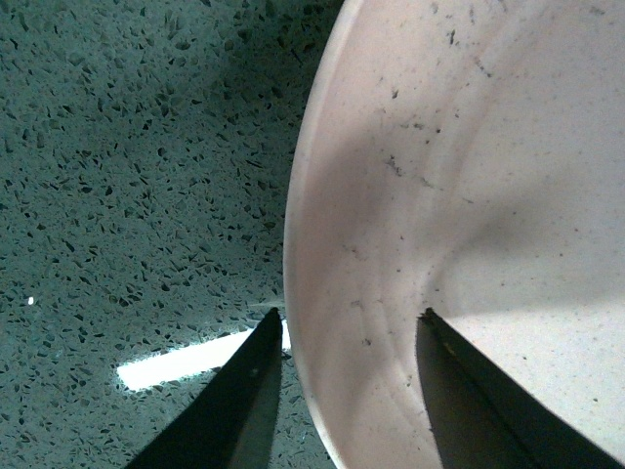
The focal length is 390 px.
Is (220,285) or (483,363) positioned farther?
(220,285)

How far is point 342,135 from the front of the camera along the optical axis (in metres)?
0.082

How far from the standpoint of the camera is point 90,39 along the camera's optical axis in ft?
0.308

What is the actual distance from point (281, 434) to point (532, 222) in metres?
0.098

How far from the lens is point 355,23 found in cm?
6.2

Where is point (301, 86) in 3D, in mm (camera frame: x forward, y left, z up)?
(94, 3, 37)

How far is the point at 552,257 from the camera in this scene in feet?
0.334

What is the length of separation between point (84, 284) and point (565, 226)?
5.27 inches

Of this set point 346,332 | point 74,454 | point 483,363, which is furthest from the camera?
point 74,454

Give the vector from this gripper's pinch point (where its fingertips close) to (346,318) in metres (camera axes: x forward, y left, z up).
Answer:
(-0.002, 0.000, 0.002)

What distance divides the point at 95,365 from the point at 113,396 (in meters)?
0.012

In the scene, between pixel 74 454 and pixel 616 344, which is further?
pixel 74 454

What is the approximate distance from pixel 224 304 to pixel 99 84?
66 mm

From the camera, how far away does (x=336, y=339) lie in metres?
0.097

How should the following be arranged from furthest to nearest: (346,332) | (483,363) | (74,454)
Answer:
(74,454) > (346,332) > (483,363)

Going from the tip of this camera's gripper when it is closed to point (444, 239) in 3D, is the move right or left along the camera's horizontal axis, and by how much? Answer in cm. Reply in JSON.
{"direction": "right", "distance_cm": 2.6}

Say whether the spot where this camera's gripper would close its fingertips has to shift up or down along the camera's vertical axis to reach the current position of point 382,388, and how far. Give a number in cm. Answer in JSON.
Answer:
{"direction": "down", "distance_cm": 2.0}

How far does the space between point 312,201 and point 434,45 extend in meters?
0.045

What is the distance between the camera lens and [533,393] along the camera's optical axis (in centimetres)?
11.3

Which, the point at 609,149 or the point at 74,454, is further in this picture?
the point at 74,454

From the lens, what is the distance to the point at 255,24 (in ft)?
0.298

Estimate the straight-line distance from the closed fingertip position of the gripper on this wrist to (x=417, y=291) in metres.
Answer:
0.022

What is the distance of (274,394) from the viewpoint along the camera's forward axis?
0.088m

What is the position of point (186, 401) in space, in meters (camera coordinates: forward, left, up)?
(0.123, 0.040, -0.051)

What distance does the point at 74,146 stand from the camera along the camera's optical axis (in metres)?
0.102

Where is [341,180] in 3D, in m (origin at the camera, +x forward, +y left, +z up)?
(0.088, -0.007, 0.013)

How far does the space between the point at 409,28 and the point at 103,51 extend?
73mm
